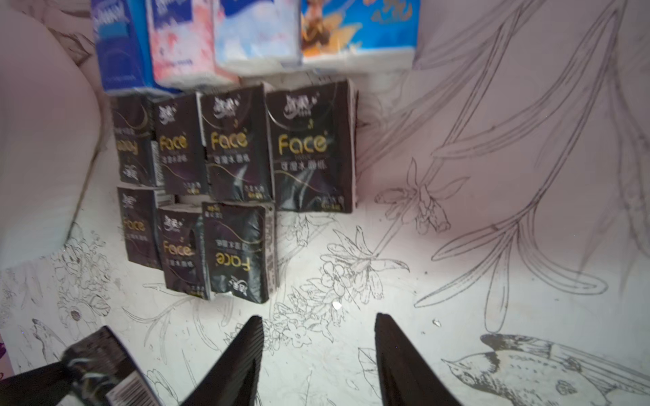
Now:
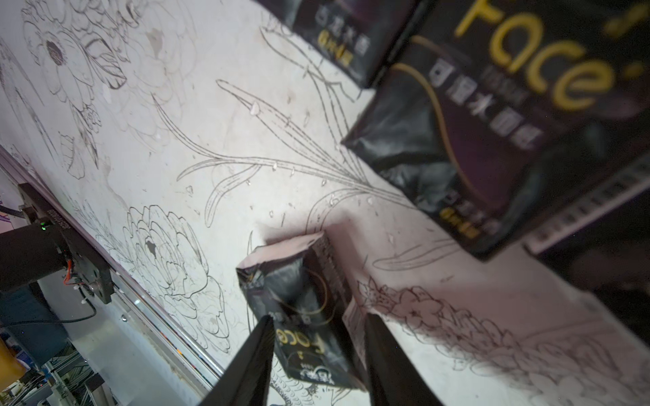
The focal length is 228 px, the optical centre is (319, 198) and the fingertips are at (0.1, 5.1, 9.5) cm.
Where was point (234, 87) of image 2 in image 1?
[149, 284]
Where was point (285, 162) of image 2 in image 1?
[176, 302]
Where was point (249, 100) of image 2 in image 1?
[155, 285]
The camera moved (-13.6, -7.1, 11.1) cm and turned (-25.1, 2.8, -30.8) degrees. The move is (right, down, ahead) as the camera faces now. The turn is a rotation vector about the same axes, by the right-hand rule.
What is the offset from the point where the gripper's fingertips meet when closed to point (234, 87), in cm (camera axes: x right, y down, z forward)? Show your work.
In image 1: (149, 284)
Lens distortion: small
Corrected for the turn = (149, 284) rotated by (25.1, -2.8, 30.8) degrees = (133, 79)
Shift in x = 133 − 234 = -101 px
Pixels from centre = 133 − 319 = -186 px
Depth = (focal length × move right − pixels from centre × move ahead) ÷ shift = (228 × (-13.6) − (-186) × 11.1) ÷ (-101) = (-3100.8 − (-2064.6)) ÷ (-101) = -1036.2 ÷ (-101) = 10.3 cm
Right of the camera ≈ -3.8 cm
Down from the camera ≈ -4.7 cm
From the fingertips = (right, down, depth) − fingertips = (-3.8, -4.7, 10.3) − (0.1, 5.1, 9.5) = (-3.9, -9.8, 0.8) cm
If I closed now, would that point be between the fingertips? no
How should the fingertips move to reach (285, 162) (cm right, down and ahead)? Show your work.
In image 1: (176, 302)
Lens distortion: small
Corrected for the turn = (176, 302) rotated by (25.1, -2.8, 30.8) degrees = (157, 113)
Shift in x = 157 − 285 = -128 px
Pixels from centre = 157 − 319 = -162 px
Depth = (focal length × move right − pixels from centre × move ahead) ÷ shift = (228 × (-13.6) − (-162) × 11.1) ÷ (-128) = (-3100.8 − (-1798.2)) ÷ (-128) = -1302.6 ÷ (-128) = 10.2 cm
Right of the camera = (x − centre x) × depth ÷ focal length = (285 − 319) × 10.2 ÷ 228 = -1.5 cm
Down from the camera = (y − centre y) × depth ÷ focal length = (162 − 198) × 10.2 ÷ 228 = -1.6 cm
From the fingertips = (right, down, depth) − fingertips = (-1.5, -1.6, 10.2) − (0.1, 5.1, 9.5) = (-1.6, -6.7, 0.7) cm
If I closed now, would that point be between the fingertips? no
